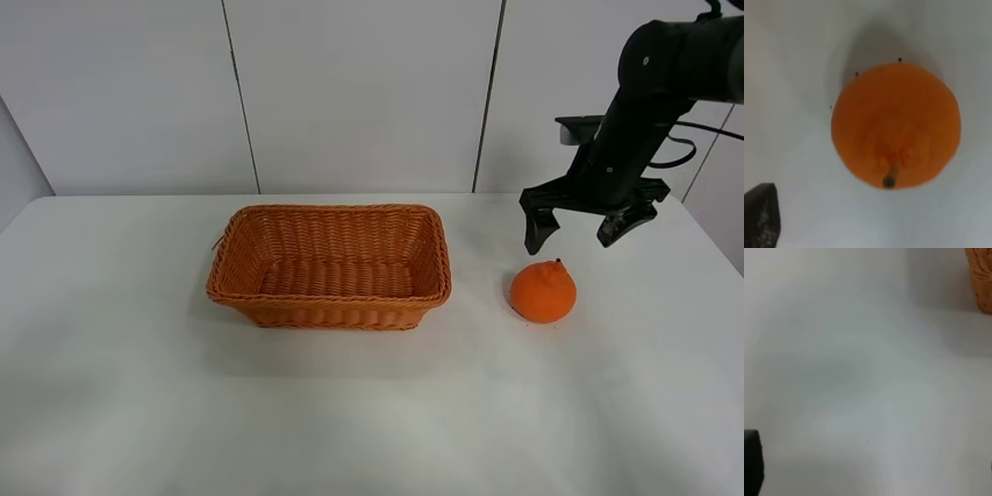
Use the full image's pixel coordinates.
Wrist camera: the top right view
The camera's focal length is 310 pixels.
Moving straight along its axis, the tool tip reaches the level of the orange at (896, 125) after 5 cm.
